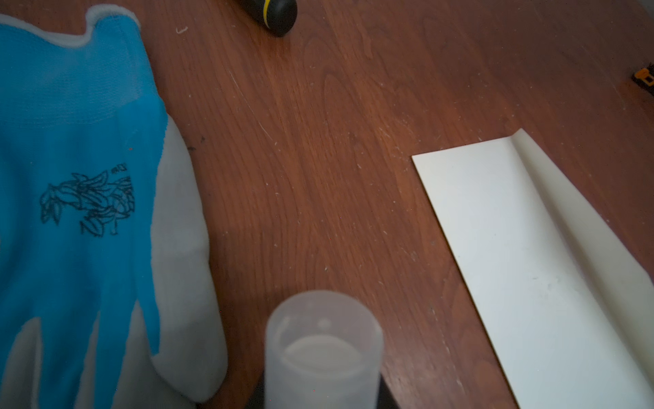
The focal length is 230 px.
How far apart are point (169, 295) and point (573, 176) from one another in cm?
32.8

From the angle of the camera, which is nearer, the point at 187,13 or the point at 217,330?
the point at 217,330

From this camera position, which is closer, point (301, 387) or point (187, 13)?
point (301, 387)

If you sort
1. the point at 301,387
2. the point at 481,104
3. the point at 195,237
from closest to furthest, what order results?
the point at 301,387 < the point at 195,237 < the point at 481,104

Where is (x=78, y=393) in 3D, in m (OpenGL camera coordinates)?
(-0.085, -0.059, -0.080)

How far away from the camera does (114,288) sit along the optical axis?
9.3cm

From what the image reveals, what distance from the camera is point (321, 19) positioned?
0.20 meters

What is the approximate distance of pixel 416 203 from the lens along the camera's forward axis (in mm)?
164

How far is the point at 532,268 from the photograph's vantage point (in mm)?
167

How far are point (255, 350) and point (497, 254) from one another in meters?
0.17

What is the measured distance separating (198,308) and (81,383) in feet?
0.14

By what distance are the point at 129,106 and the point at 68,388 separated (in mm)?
118

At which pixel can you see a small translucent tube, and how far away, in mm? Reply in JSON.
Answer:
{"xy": [324, 350], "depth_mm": 82}

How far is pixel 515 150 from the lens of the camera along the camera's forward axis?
206 millimetres

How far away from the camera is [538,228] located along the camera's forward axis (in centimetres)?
18.1

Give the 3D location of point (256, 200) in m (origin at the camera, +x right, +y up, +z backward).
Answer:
(-0.039, 0.007, -0.138)

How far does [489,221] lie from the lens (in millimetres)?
172

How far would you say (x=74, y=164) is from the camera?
0.365 feet
